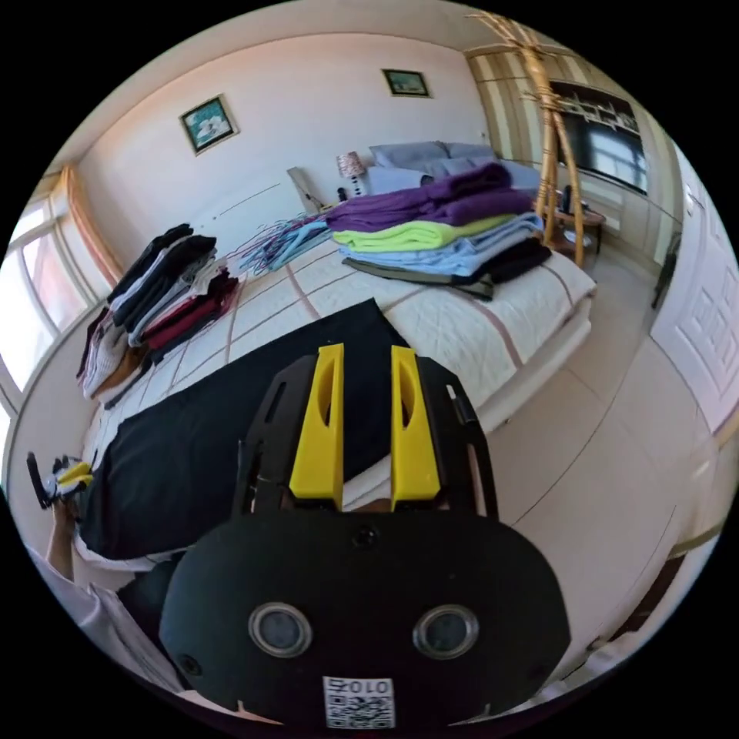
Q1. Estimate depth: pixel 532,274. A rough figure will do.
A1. 10 in

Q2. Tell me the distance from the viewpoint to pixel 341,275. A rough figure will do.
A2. 17 in

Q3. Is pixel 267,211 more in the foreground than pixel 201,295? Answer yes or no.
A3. No

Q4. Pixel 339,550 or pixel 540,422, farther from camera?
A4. Pixel 540,422

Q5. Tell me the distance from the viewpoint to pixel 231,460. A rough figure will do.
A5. 9 in

